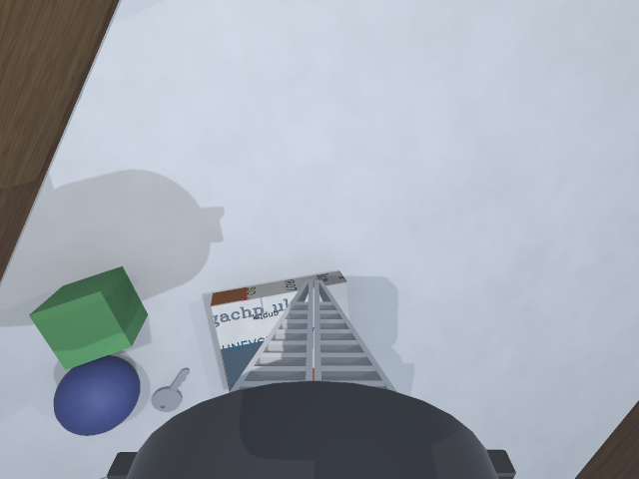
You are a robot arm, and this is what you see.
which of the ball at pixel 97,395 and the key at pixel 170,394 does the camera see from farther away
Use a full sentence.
Out of the ball at pixel 97,395 and the key at pixel 170,394, the one further from the camera is the key.
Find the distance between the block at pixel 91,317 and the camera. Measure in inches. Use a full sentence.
The block at pixel 91,317 appears at a camera distance of 9.3 inches.
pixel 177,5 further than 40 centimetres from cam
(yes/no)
no
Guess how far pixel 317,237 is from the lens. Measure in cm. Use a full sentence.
The range from the camera to pixel 317,237 is 30.1 centimetres.
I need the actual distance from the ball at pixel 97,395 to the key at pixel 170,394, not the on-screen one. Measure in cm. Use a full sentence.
From the ball at pixel 97,395 to the key at pixel 170,394 it is 7.4 centimetres.
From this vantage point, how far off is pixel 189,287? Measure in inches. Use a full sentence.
The distance from the camera to pixel 189,287 is 11.5 inches.
